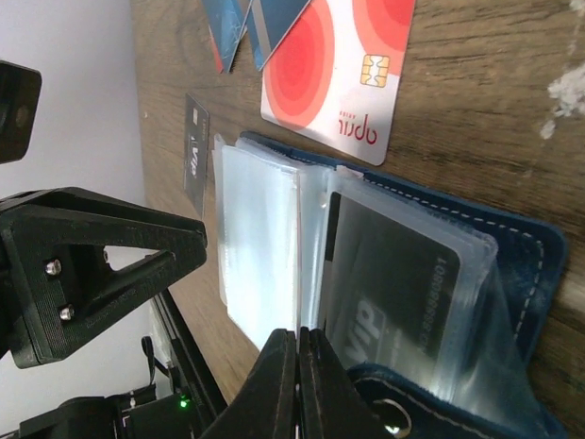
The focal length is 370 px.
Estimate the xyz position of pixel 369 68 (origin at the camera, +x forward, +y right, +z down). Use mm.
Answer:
(112, 24, -46)

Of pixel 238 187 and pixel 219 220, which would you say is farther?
pixel 219 220

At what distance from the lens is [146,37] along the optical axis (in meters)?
0.380

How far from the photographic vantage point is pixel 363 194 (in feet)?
0.358

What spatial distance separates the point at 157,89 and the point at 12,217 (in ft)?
0.869

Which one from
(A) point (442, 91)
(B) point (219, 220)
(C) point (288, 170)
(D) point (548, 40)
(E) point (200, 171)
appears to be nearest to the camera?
(D) point (548, 40)

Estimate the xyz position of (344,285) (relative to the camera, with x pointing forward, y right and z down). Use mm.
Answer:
(122, 17, 22)

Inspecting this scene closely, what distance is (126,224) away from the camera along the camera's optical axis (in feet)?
0.542

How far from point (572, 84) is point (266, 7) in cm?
12.9

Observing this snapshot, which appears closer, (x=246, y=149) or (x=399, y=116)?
(x=399, y=116)

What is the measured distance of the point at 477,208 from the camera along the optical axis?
8.6cm

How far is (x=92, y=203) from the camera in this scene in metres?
0.185

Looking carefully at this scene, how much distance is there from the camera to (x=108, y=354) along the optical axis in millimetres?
647

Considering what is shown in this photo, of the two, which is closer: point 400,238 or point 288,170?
point 400,238

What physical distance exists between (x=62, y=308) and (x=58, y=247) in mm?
26

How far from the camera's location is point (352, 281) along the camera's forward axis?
118mm

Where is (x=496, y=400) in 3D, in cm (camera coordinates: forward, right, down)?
(8.3, 4.6, 4.1)

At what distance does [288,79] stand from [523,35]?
9.5cm

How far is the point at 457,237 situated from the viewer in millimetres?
82

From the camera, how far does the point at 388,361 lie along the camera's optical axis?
107mm

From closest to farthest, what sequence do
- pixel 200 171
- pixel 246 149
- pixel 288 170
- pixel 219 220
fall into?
pixel 288 170 → pixel 246 149 → pixel 219 220 → pixel 200 171

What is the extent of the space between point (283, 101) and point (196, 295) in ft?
0.762

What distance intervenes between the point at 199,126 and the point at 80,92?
1.082 ft
